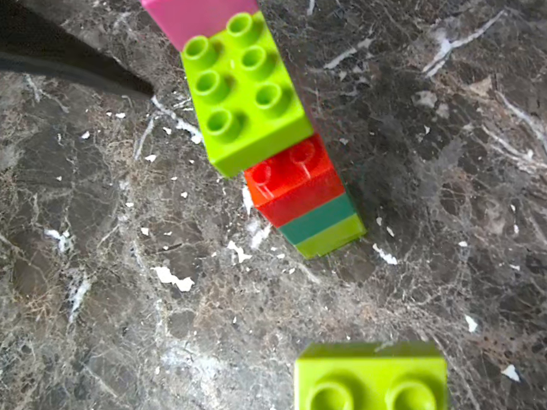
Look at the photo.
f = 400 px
Depth estimate for the point at (90,40), please.
A: 41.2 cm B: 66.8 cm
Answer: A
Please give distance of the point at (483,377) from the point at (310,360).
A: 14.0 cm B: 6.8 cm
Answer: A
How far does the camera sit from the point at (310,360)?
A: 8.4 cm B: 27.7 cm C: 15.2 cm
Answer: A
Pick the nearer of the point at (483,377) and the point at (331,17).
A: the point at (331,17) B: the point at (483,377)
Answer: B
What's the camera's distance to the point at (488,398)?
A: 17.2 cm B: 28.3 cm
Answer: A
Need depth of the point at (281,316) from the camera.
A: 14.1 cm B: 8.6 cm C: 38.4 cm D: 23.3 cm
Answer: D
